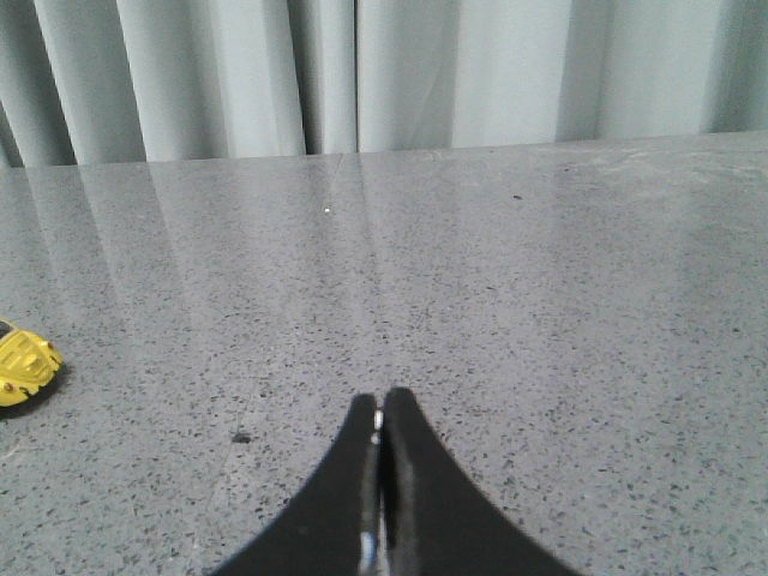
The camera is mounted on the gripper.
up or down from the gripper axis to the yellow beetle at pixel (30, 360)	down
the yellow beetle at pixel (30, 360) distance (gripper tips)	0.224 m
